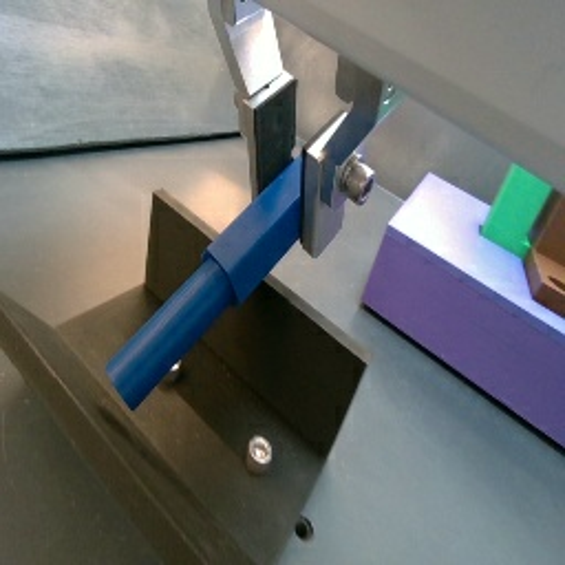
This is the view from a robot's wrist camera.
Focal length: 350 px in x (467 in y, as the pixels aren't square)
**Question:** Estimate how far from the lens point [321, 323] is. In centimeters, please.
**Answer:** 14.0 cm

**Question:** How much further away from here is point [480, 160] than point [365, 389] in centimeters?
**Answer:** 26.4 cm

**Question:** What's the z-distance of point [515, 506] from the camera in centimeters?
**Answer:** 17.7 cm

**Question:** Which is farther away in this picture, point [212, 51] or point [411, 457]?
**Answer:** Point [212, 51]

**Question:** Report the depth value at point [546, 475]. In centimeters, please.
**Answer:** 20.0 cm

